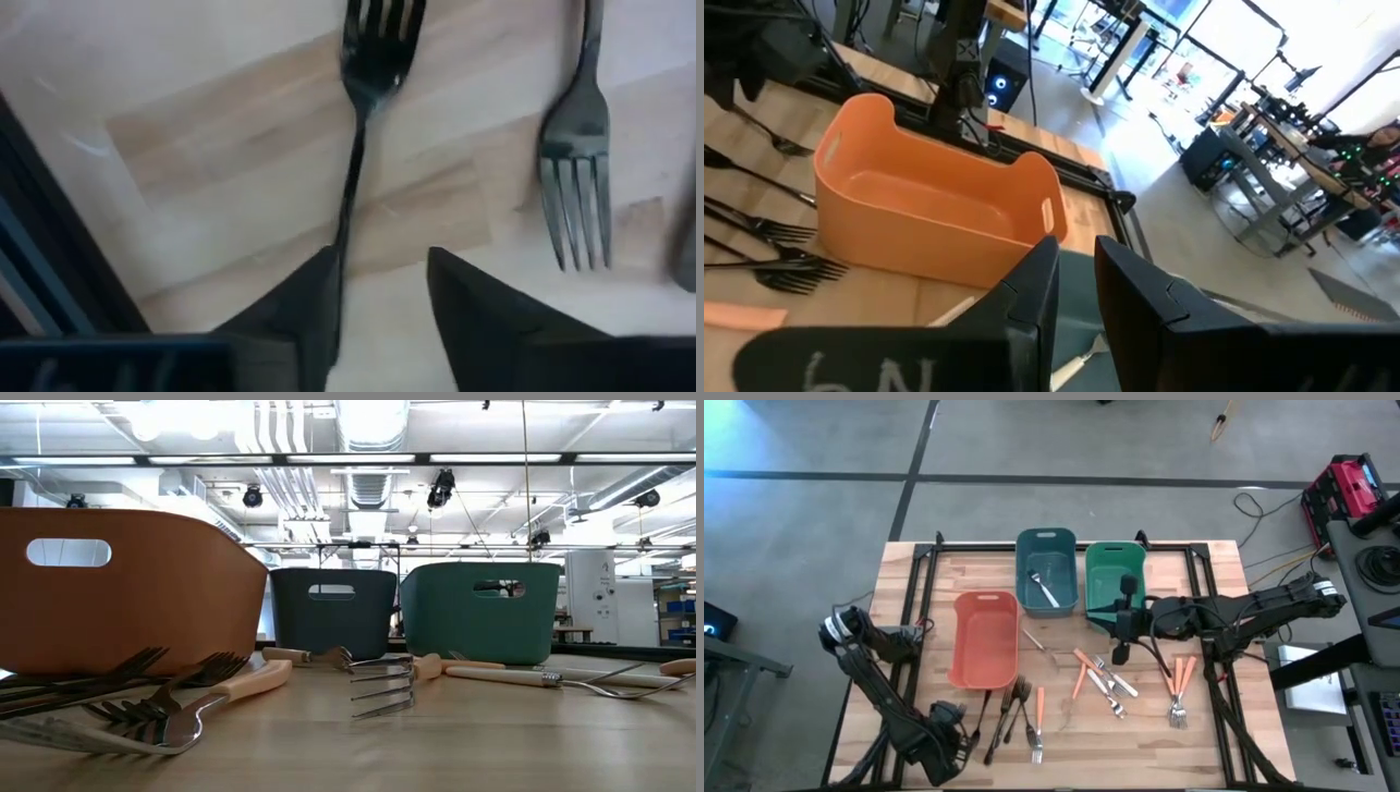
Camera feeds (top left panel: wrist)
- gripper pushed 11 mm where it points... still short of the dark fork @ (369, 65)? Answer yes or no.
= yes
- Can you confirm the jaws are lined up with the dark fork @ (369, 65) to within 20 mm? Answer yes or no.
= no
